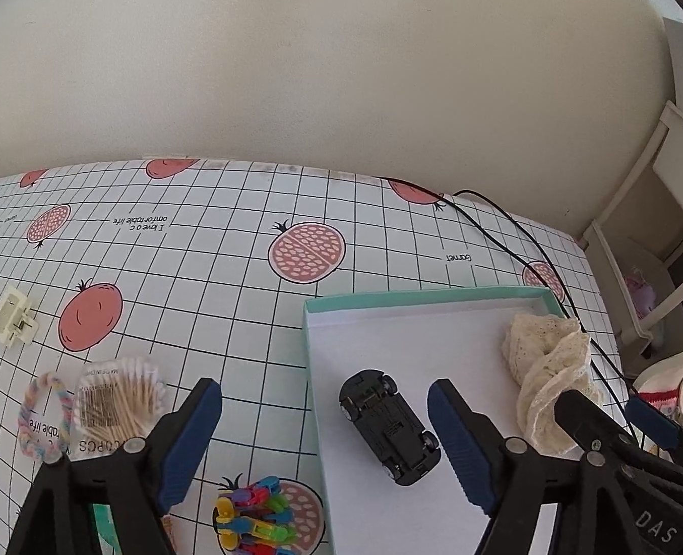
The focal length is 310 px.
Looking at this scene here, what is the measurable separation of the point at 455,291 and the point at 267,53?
0.32 meters

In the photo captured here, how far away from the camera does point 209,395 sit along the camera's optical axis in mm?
90

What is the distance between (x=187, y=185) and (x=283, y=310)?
188 mm

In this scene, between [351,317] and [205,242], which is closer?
[351,317]

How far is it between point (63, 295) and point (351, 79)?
1.244 ft

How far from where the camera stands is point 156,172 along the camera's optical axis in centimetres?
30.2

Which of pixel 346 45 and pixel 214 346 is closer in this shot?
pixel 214 346

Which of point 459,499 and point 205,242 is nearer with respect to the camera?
point 459,499

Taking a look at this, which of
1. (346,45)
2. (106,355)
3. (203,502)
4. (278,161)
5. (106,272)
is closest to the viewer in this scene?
(203,502)

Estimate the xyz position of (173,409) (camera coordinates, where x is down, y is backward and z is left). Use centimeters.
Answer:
(8.5, -16.9, 11.0)

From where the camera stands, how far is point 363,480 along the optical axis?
6.26 inches

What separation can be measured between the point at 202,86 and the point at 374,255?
0.30m

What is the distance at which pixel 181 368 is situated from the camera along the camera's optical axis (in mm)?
187

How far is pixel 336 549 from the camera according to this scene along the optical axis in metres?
0.13

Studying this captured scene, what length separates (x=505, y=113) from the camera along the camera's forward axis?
318mm

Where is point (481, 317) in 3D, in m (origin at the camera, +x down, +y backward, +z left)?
(0.032, -0.241, -0.118)

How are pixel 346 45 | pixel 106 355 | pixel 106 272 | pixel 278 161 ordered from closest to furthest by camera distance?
pixel 106 355, pixel 106 272, pixel 346 45, pixel 278 161

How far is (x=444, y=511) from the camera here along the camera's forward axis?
0.493 ft

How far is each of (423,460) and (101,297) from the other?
271 millimetres

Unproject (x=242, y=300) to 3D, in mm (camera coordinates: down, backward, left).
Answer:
(17, -226, 75)

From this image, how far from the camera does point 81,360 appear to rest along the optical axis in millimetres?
170

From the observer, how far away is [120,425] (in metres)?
0.13

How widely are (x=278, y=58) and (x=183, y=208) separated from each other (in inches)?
8.11
